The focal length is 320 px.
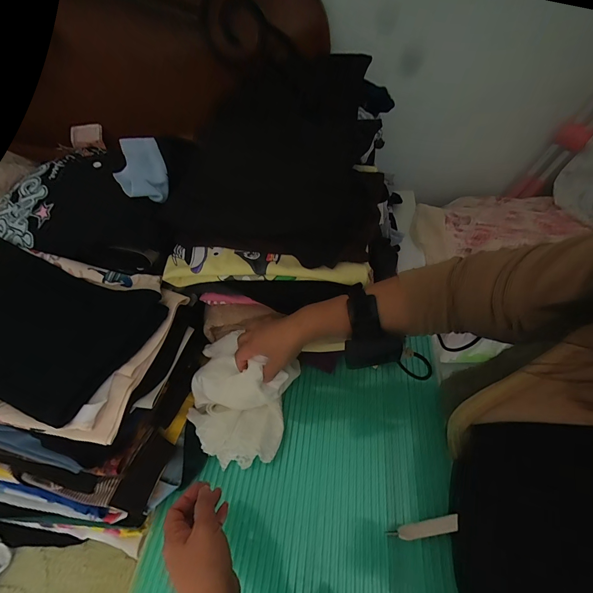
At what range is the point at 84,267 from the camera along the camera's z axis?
1.642 feet

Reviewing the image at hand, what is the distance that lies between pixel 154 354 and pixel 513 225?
2.550 ft

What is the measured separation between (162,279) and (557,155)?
95.1cm

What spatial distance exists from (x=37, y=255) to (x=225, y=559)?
1.623 feet

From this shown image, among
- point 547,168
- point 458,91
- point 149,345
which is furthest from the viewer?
point 547,168

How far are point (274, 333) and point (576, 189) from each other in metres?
0.838

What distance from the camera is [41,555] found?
1.601 feet

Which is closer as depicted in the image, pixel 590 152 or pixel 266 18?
pixel 266 18

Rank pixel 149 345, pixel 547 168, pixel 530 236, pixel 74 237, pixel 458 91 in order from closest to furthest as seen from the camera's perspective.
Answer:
pixel 149 345 → pixel 74 237 → pixel 458 91 → pixel 530 236 → pixel 547 168

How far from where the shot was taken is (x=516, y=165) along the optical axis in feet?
2.975

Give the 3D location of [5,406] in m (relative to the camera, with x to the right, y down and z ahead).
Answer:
(-0.354, 0.134, 0.384)

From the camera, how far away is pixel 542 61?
518mm

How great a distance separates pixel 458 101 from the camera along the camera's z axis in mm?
594

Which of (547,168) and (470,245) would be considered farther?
(547,168)

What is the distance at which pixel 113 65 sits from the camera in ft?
1.998

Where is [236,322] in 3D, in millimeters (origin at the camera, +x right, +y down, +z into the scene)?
(-104, 45, 549)

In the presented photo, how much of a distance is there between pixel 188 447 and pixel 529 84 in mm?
874

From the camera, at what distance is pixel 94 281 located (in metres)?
0.500

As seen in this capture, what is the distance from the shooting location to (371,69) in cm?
56.0

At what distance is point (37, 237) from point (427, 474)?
692 millimetres

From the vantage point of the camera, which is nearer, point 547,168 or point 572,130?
point 572,130

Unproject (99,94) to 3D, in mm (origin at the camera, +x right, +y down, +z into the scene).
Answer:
(-415, -427, 665)

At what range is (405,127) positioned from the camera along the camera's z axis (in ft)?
2.210
